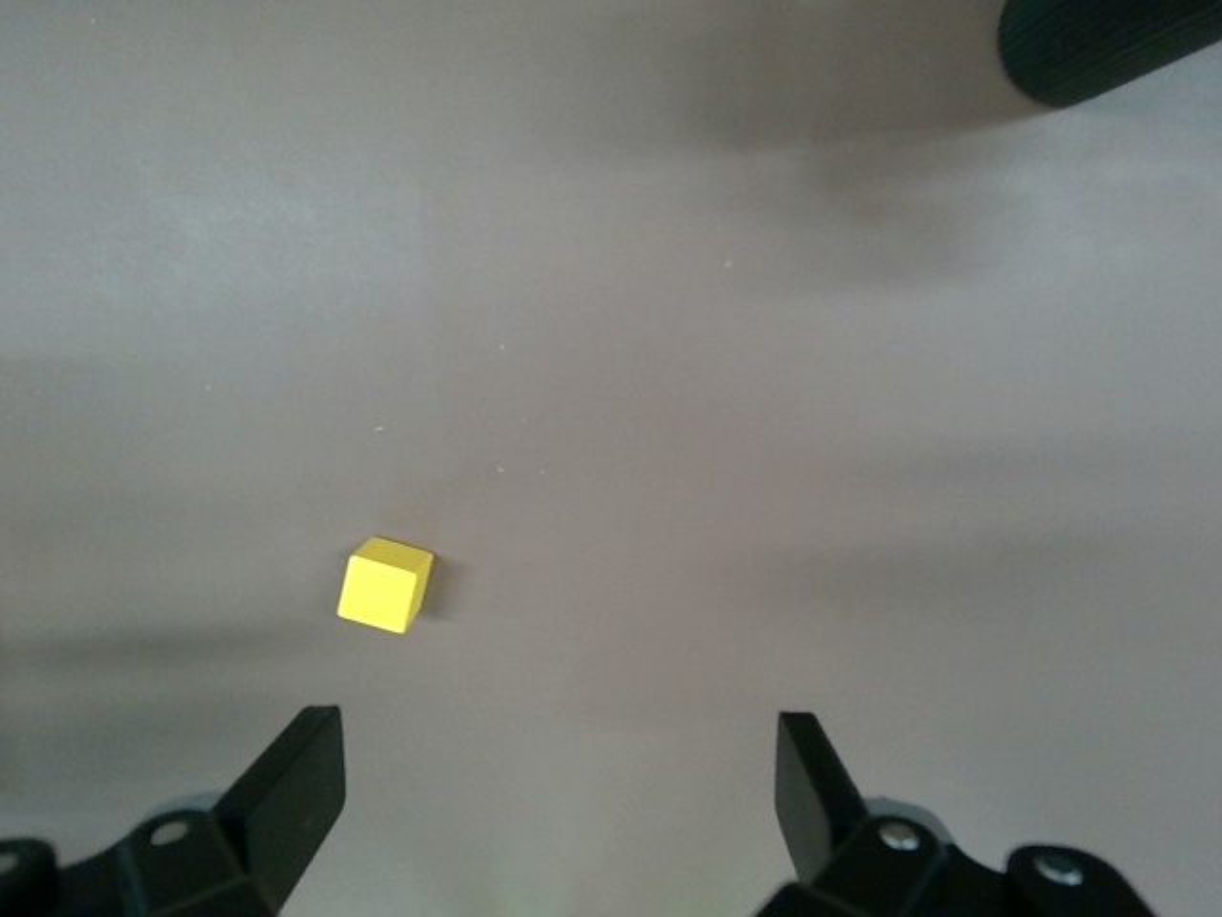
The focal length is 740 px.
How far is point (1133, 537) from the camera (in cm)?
56.6
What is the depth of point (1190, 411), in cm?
54.6
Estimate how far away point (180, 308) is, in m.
0.54
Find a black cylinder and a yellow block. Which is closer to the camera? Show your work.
Black cylinder: at (1066, 48), depth ≈ 43.7 cm
Yellow block: at (388, 572), depth ≈ 52.6 cm
Compare the depths: 43.7 < 52.6
Answer: black cylinder
